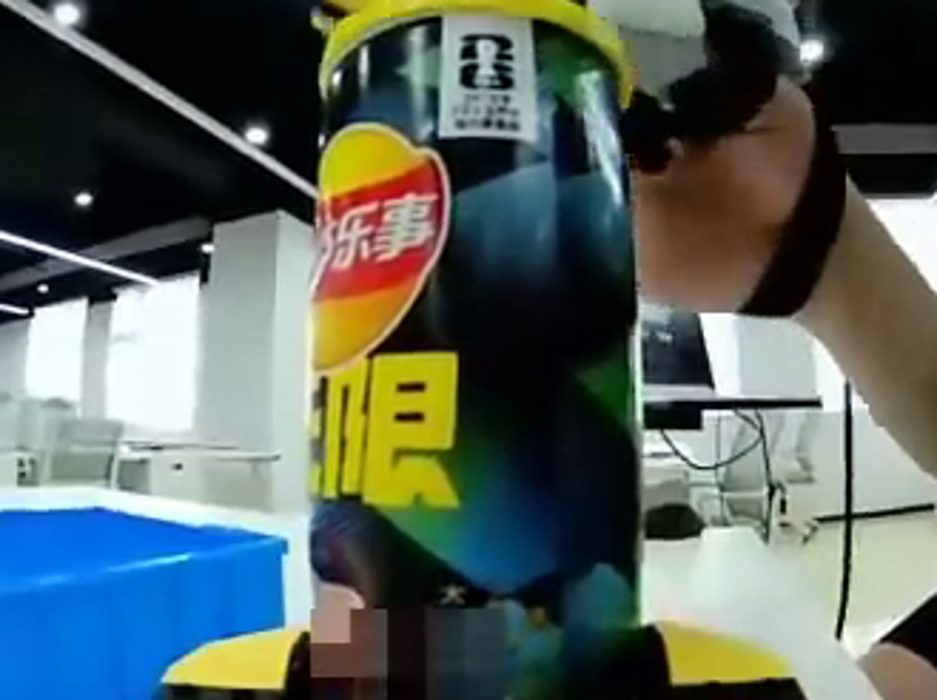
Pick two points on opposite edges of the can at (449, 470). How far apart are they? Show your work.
True size ≈ 5.3 cm
Edge pixels: (311, 470), (639, 470)
Size in pixels = 639 − 311 = 328 px
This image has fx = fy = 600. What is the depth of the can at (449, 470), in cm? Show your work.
Distance = focal length × true size / size in pixels = 600 × 5.3 / 328 = 9.7 cm
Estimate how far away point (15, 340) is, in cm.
573.5
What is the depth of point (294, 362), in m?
4.490
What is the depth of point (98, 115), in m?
3.130
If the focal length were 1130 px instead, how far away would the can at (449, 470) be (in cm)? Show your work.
Distance = focal length × true size / size in pixels = 1130 × 5.3 / 328 = 18.3 cm
